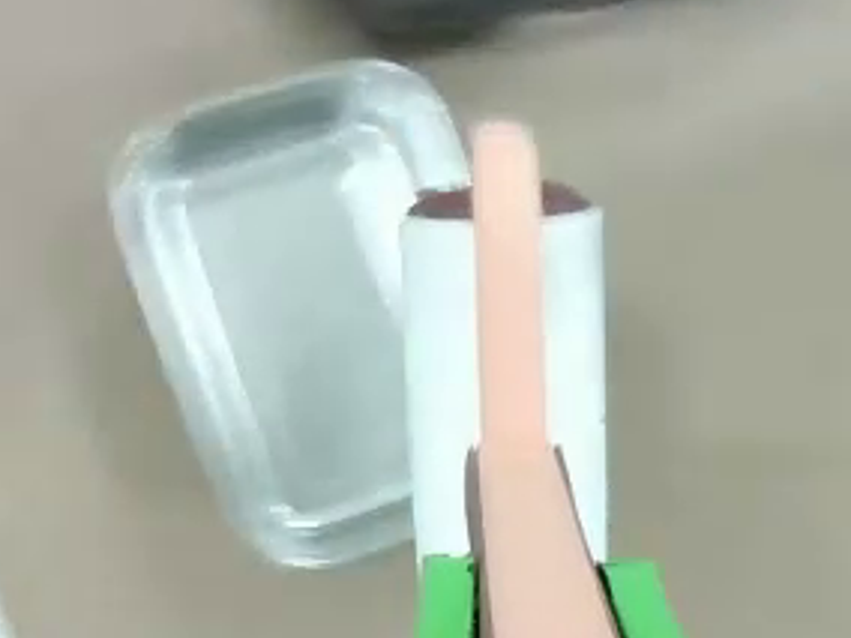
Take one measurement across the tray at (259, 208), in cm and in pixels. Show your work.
True span ≈ 18.9 cm
Edges: (256, 90), (405, 536)
Span in pixels = √((405 - 256)² + (536 - 90)²) = 470 px
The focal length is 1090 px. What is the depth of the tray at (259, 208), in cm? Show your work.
Depth = focal length · true span / span in pixels = 1090 · 18.9 / 470 = 43.8 cm
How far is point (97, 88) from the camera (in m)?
0.439
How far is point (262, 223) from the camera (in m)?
0.456
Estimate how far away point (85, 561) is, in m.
0.422
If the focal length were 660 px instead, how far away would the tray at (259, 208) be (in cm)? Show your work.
Depth = focal length · true span / span in pixels = 660 · 18.9 / 470 = 26.5 cm
